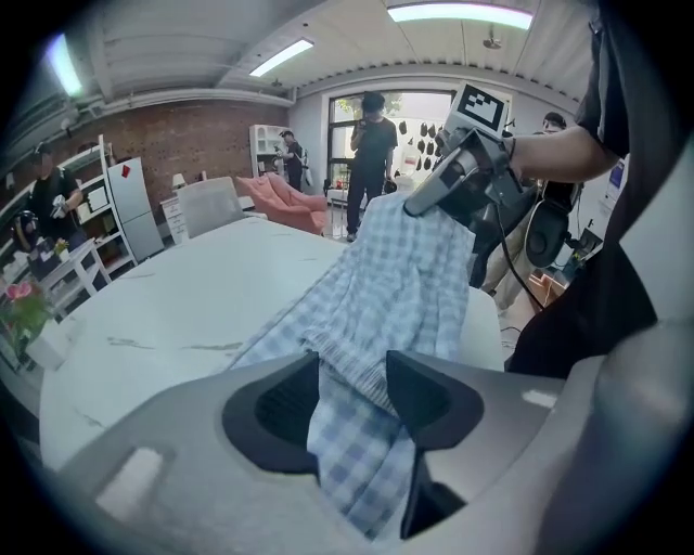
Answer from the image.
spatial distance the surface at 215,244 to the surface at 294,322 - 34.0 centimeters
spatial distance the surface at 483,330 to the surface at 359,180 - 188.2 centimeters
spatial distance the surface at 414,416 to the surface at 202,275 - 35.0 centimeters
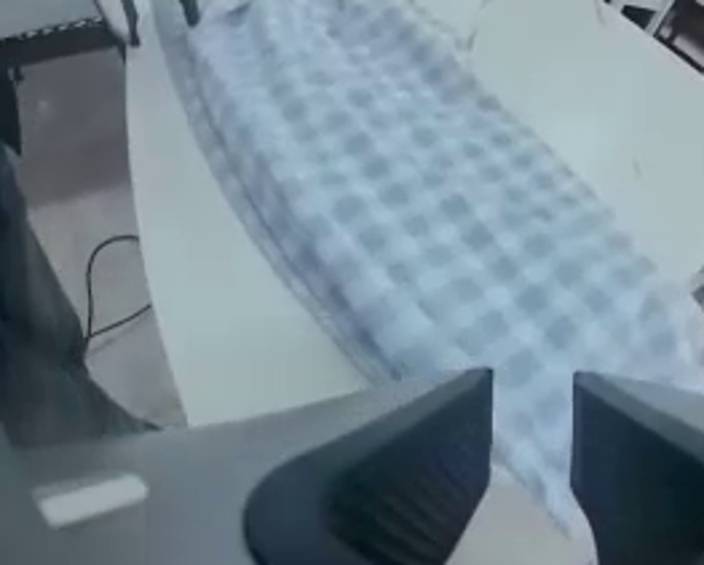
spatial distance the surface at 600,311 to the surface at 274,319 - 15.1 centimeters
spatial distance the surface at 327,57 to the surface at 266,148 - 10.3 centimeters
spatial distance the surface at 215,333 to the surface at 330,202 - 7.8 centimeters
